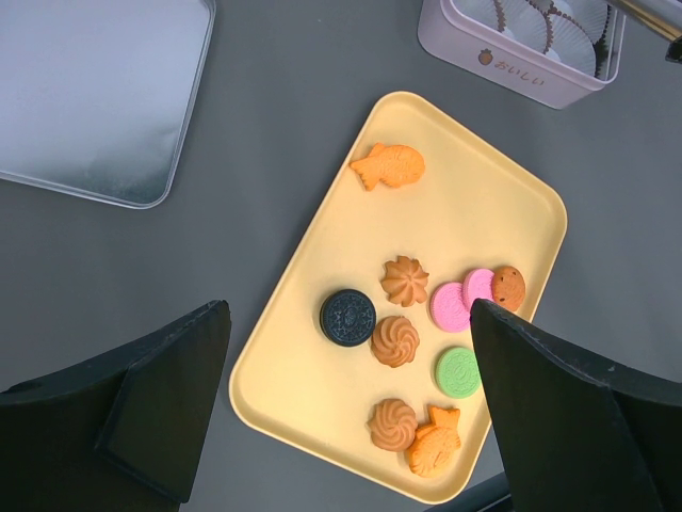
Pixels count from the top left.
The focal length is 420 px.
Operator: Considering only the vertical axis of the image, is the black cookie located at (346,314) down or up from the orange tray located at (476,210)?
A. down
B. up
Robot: A. down
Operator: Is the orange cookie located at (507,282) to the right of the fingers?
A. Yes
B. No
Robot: A. Yes
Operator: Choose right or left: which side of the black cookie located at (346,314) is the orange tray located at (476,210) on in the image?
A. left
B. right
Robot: B. right
